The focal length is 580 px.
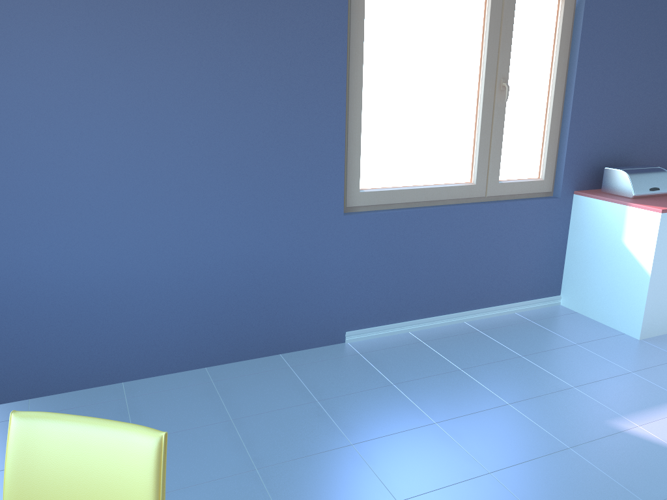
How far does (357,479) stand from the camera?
207cm

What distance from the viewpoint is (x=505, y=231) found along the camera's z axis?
3.44 meters

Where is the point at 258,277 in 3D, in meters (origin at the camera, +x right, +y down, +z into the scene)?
(-0.37, 0.13, 2.85)

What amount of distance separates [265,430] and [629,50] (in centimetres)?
304

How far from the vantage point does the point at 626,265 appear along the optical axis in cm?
329

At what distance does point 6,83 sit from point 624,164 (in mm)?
3457

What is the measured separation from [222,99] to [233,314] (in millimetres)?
1027

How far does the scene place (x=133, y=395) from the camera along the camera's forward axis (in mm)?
2596

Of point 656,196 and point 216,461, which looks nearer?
point 216,461

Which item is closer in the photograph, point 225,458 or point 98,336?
point 225,458

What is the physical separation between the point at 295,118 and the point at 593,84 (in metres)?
1.90

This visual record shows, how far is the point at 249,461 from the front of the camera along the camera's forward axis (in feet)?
7.06

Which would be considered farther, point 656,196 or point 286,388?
point 656,196

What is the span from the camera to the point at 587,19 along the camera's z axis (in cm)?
329

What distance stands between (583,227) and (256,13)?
2.31 m

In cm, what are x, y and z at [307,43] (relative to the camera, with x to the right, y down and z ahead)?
(-12, -95, 265)

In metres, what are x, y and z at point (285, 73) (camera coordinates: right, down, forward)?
(-0.22, -0.81, 2.65)

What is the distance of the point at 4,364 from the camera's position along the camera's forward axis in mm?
2470

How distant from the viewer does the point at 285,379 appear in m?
2.76

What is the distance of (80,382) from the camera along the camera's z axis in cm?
262

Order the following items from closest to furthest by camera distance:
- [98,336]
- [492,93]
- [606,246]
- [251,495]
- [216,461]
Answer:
1. [251,495]
2. [216,461]
3. [98,336]
4. [492,93]
5. [606,246]

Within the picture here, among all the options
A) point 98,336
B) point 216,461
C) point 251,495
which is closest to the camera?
point 251,495

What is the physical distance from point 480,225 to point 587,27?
1284 millimetres
